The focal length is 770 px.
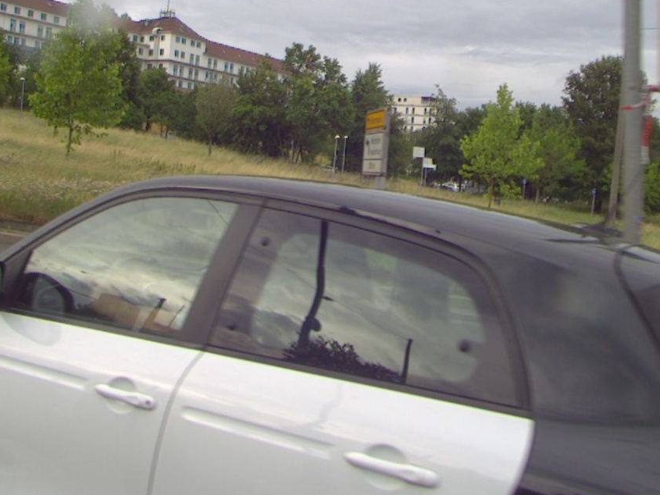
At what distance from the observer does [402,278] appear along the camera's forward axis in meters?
2.20

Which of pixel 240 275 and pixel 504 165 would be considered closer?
pixel 240 275

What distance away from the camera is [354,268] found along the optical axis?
89.0 inches

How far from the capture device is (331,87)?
71.1 metres

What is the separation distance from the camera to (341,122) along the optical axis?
71.8m

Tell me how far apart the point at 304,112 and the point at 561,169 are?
928 inches

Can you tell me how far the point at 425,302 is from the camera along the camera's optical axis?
3.24 metres

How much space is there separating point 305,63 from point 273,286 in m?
71.1

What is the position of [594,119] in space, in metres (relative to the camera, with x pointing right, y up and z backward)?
(24.65, 11.45, -71.12)

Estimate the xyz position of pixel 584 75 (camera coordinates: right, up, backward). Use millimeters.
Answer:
(24678, 16041, -73788)

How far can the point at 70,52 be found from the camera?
111 ft

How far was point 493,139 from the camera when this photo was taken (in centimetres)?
3929

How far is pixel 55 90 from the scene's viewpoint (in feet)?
109

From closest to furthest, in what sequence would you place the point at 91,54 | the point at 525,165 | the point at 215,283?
the point at 215,283 → the point at 91,54 → the point at 525,165

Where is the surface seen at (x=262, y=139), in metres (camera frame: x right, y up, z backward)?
(-6.49, 10.18, -74.78)

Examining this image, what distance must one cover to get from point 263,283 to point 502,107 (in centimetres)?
3696

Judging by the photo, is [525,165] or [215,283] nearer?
[215,283]

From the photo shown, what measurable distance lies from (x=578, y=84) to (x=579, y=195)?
10183 mm

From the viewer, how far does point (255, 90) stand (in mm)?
71037

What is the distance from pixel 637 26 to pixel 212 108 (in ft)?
172

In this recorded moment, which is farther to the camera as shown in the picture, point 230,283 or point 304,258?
point 230,283

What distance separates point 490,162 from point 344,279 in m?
38.8

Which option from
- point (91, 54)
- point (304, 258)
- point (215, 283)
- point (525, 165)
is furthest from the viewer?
point (525, 165)
